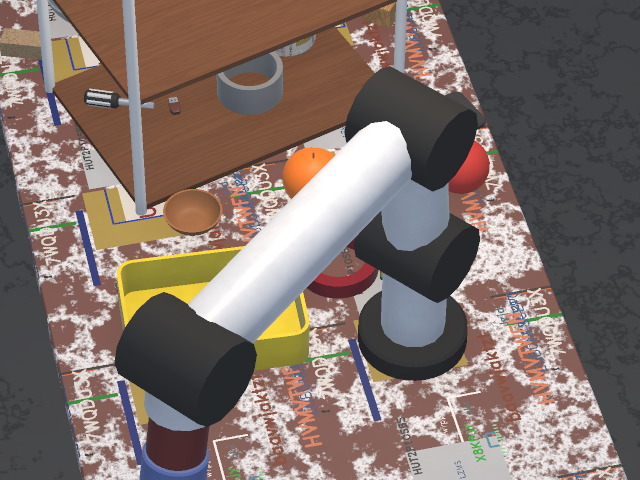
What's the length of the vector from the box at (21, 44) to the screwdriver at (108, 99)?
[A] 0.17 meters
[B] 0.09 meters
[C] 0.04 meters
[A] 0.17 meters
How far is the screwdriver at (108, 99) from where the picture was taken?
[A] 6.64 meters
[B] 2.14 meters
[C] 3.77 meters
[C] 3.77 meters
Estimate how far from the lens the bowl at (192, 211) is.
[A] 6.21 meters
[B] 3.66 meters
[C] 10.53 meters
[B] 3.66 meters
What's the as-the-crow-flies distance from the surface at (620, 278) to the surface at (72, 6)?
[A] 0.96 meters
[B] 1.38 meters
[B] 1.38 meters
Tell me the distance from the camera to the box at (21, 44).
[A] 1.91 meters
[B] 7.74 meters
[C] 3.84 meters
[C] 3.84 meters
